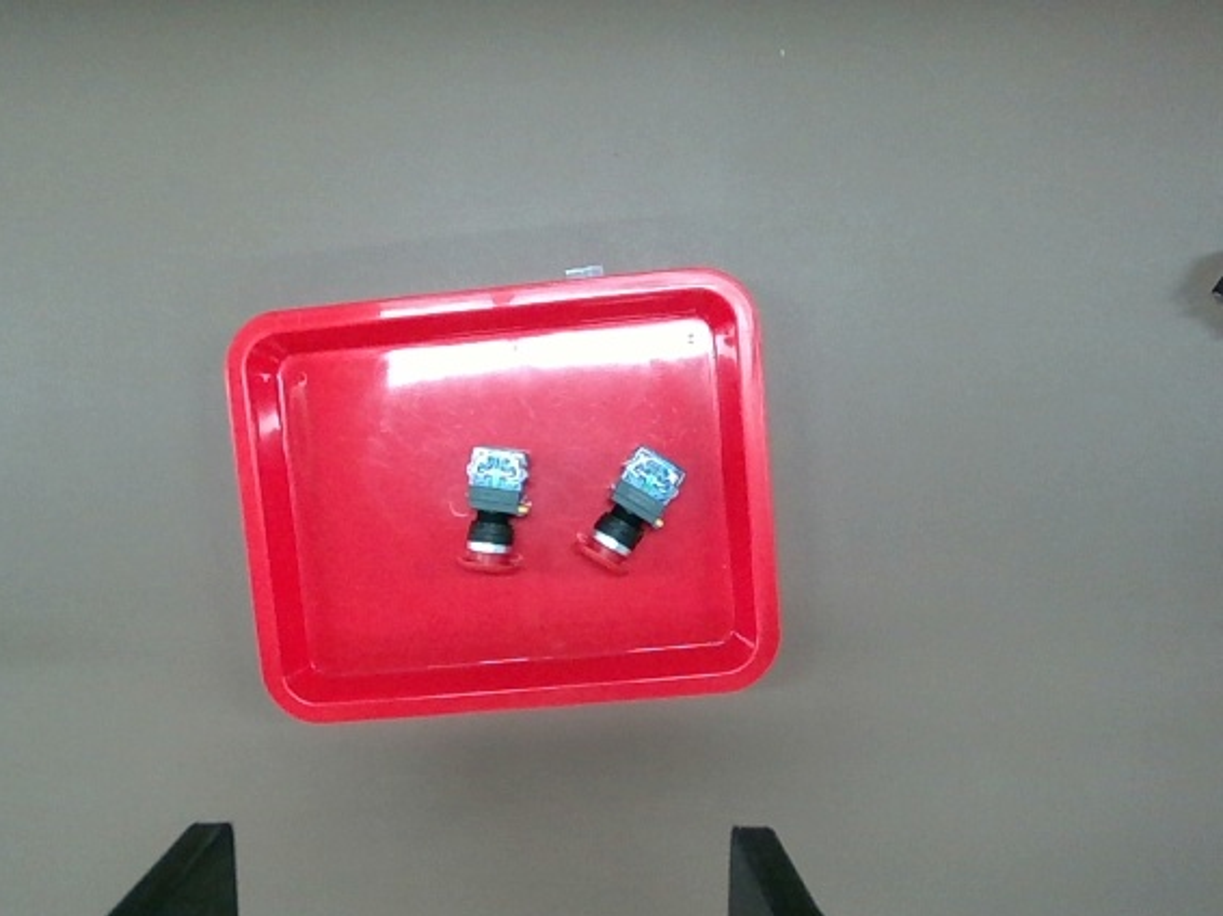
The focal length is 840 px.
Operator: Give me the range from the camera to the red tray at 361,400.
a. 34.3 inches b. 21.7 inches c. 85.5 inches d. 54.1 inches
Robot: b
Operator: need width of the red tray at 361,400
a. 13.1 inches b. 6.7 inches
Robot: a
